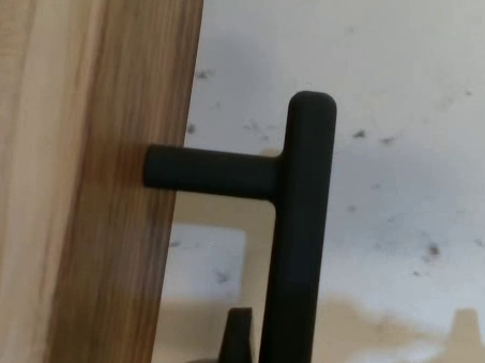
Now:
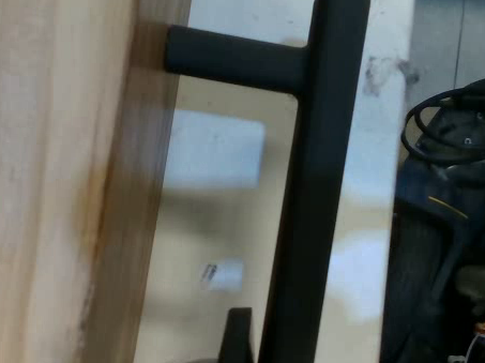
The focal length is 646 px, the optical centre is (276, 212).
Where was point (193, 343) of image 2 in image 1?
out of view
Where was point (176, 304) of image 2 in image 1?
out of view
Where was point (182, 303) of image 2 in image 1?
out of view
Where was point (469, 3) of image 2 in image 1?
out of view
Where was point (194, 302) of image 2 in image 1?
out of view
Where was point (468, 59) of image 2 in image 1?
out of view
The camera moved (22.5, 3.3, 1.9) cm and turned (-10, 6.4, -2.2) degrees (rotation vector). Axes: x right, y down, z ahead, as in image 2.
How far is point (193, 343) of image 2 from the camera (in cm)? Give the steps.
Same point in image 1: out of view, so can't triangulate
Depth by eye: about 24.9 cm
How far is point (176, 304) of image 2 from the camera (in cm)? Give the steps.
Same point in image 1: out of view, so can't triangulate
Depth by eye: about 24.9 cm
